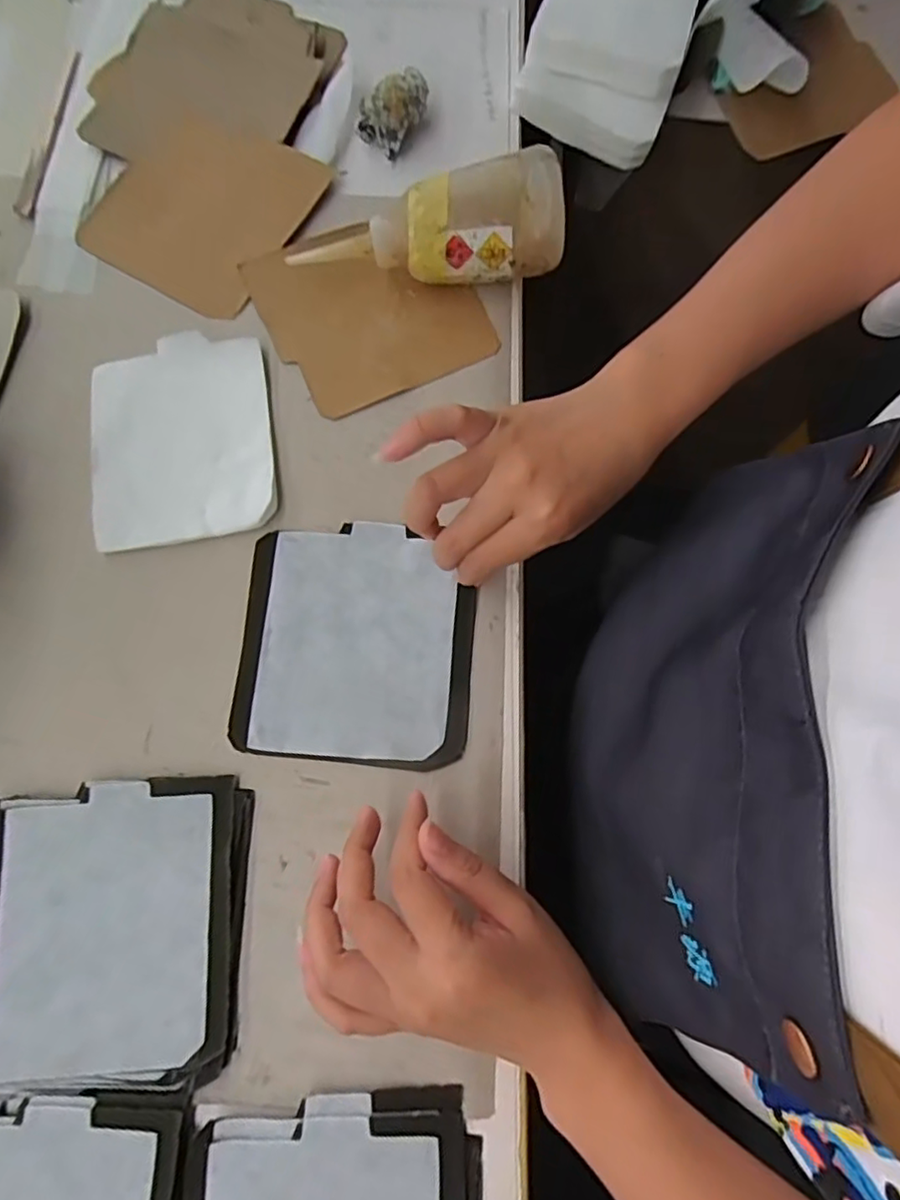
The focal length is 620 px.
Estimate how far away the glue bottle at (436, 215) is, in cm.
39.0
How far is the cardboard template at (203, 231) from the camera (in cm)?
42.8
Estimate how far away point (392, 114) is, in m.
0.42
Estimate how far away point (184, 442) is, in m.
0.37
